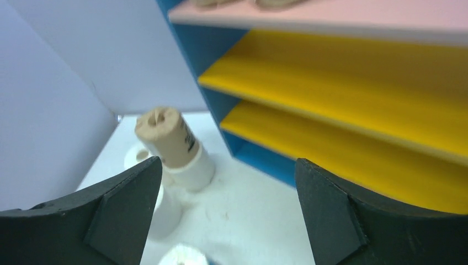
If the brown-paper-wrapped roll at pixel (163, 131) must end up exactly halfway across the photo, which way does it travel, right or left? Right
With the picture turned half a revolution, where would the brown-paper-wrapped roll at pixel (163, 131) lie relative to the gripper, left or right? Right
